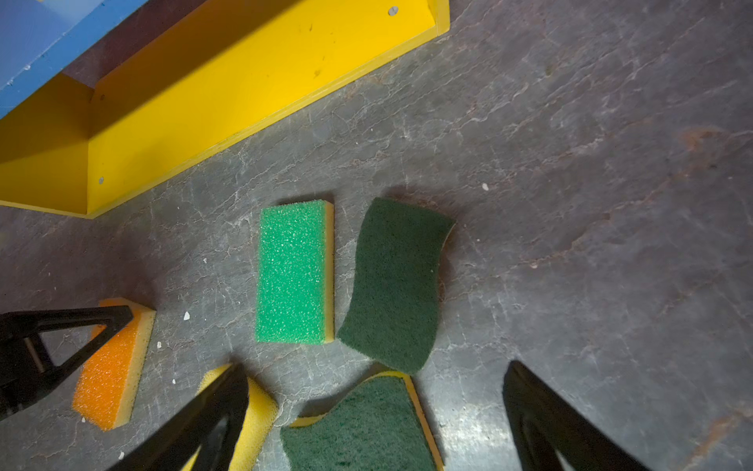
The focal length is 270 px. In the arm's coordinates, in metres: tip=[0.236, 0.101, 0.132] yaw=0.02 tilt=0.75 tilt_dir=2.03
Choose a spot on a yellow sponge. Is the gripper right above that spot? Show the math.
Yellow sponge: pixel (262, 406)
Where the gripper would land: (420, 333)
Offset right in the picture ≈ -0.138 m
Offset up in the picture ≈ -0.062 m
Picture right, in the arm's axes = (cos(yaw), sin(yaw)) = (cos(0.02), sin(0.02)) = (1.000, 0.020)
Picture up, in the arm's axes = (-sin(yaw), cos(yaw)) = (-0.020, 1.000)
Move = offset right × picture right + offset up × picture up = -0.138 × (1.000, 0.020) + (-0.062) × (-0.020, 1.000) = (-0.137, -0.065) m
New position = tip + move = (0.236, 0.101) + (-0.137, -0.065) = (0.099, 0.036) m
Distance to move = √((-0.137)² + (-0.065)²) = 0.152 m
Lined up (within 0.02 m)? 0.152 ≥ 0.02, so no
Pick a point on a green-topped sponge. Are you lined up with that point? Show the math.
Green-topped sponge: pixel (372, 432)
Where the gripper would land: (420, 333)
Offset right in the picture ≈ -0.036 m
Offset up in the picture ≈ -0.063 m
Picture right, in the arm's axes = (cos(yaw), sin(yaw)) = (cos(0.02), sin(0.02)) = (1.000, 0.020)
Picture up, in the arm's axes = (-sin(yaw), cos(yaw)) = (-0.020, 1.000)
Move = offset right × picture right + offset up × picture up = -0.036 × (1.000, 0.020) + (-0.063) × (-0.020, 1.000) = (-0.035, -0.064) m
New position = tip + move = (0.236, 0.101) + (-0.035, -0.064) = (0.201, 0.037) m
Distance to move = √((-0.035)² + (-0.064)²) = 0.073 m
Lined up (within 0.02 m)? 0.073 ≥ 0.02, so no
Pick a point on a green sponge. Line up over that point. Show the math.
Green sponge: pixel (388, 327)
Where the gripper would land: (420, 333)
Offset right in the picture ≈ -0.023 m
Offset up in the picture ≈ 0.003 m
Picture right, in the arm's axes = (cos(yaw), sin(yaw)) = (cos(0.02), sin(0.02)) = (1.000, 0.020)
Picture up, in the arm's axes = (-sin(yaw), cos(yaw)) = (-0.020, 1.000)
Move = offset right × picture right + offset up × picture up = -0.023 × (1.000, 0.020) + 0.003 × (-0.020, 1.000) = (-0.023, 0.003) m
New position = tip + move = (0.236, 0.101) + (-0.023, 0.003) = (0.213, 0.104) m
Distance to move = √((-0.023)² + 0.003²) = 0.023 m
Lined up before the move (within 0.02 m)? 0.023 ≥ 0.02, so no
